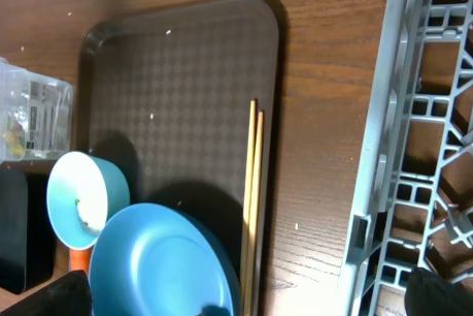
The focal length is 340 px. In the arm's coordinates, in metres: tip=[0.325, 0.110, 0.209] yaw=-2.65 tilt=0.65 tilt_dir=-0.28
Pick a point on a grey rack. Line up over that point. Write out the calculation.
Grey rack: pixel (389, 152)
Spot straight below the gripper: (347, 235)
Offset right in the picture: about 0.019 m
Offset up in the picture: about 0.052 m
Picture right, in the arm's axes = (cos(yaw), sin(yaw)) = (cos(-2.65), sin(-2.65)) = (-0.882, -0.472)
Picture up, in the arm's axes = (-sin(yaw), cos(yaw)) = (0.472, -0.882)
Move = offset right * picture right + offset up * picture up = 0.019 * (-0.882, -0.472) + 0.052 * (0.472, -0.882) = (0.008, -0.055) m
New position = tip + move = (0.325, 0.110) + (0.008, -0.055) = (0.333, 0.055) m
Distance to move = sqrt(0.008^2 + (-0.055)^2) = 0.056 m
Already lined up (within 0.02 m)? 0.056 >= 0.02, so no
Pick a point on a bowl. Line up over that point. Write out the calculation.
Bowl: pixel (164, 281)
Spot straight below the gripper: (347, 235)
Offset right in the picture: about -0.235 m
Offset up in the picture: about -0.089 m
Picture right, in the arm's axes = (cos(yaw), sin(yaw)) = (cos(-2.65), sin(-2.65)) = (-0.882, -0.472)
Picture up, in the arm's axes = (-sin(yaw), cos(yaw)) = (0.472, -0.882)
Move = offset right * picture right + offset up * picture up = -0.235 * (-0.882, -0.472) + (-0.089) * (0.472, -0.882) = (0.165, 0.189) m
New position = tip + move = (0.325, 0.110) + (0.165, 0.189) = (0.490, 0.299) m
Distance to move = sqrt(0.165^2 + 0.189^2) = 0.251 m
Already lined up (within 0.02 m)? 0.251 >= 0.02, so no
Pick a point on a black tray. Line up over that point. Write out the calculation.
Black tray: pixel (179, 63)
Spot straight below the gripper: (347, 235)
Offset right in the picture: about -0.212 m
Offset up in the picture: about 0.165 m
Picture right, in the arm's axes = (cos(yaw), sin(yaw)) = (cos(-2.65), sin(-2.65)) = (-0.882, -0.472)
Picture up, in the arm's axes = (-sin(yaw), cos(yaw)) = (0.472, -0.882)
Move = offset right * picture right + offset up * picture up = -0.212 * (-0.882, -0.472) + 0.165 * (0.472, -0.882) = (0.265, -0.045) m
New position = tip + move = (0.325, 0.110) + (0.265, -0.045) = (0.590, 0.065) m
Distance to move = sqrt(0.265^2 + (-0.045)^2) = 0.269 m
Already lined up (within 0.02 m)? 0.269 >= 0.02, so no
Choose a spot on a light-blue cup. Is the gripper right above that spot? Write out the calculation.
Light-blue cup: pixel (86, 180)
Spot straight below the gripper: (347, 235)
Offset right in the picture: about -0.364 m
Offset up in the picture: about 0.029 m
Picture right, in the arm's axes = (cos(yaw), sin(yaw)) = (cos(-2.65), sin(-2.65)) = (-0.882, -0.472)
Picture up, in the arm's axes = (-sin(yaw), cos(yaw)) = (0.472, -0.882)
Move = offset right * picture right + offset up * picture up = -0.364 * (-0.882, -0.472) + 0.029 * (0.472, -0.882) = (0.335, 0.146) m
New position = tip + move = (0.325, 0.110) + (0.335, 0.146) = (0.660, 0.256) m
Distance to move = sqrt(0.335^2 + 0.146^2) = 0.365 m
Lined up (within 0.02 m)? 0.365 >= 0.02, so no
